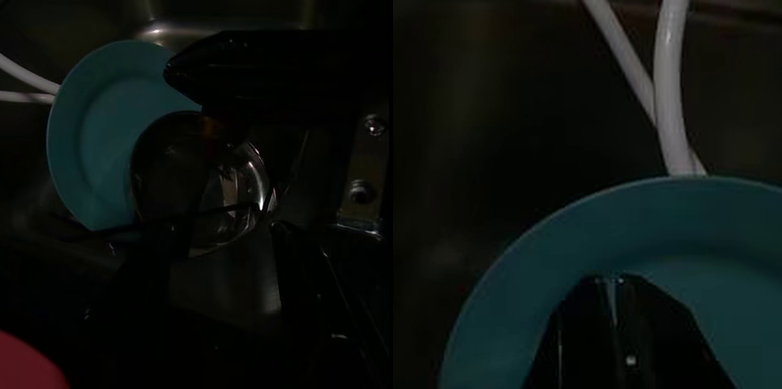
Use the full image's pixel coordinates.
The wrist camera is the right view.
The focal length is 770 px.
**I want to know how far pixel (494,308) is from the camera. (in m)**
0.253 m.

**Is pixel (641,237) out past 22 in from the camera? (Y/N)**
N.

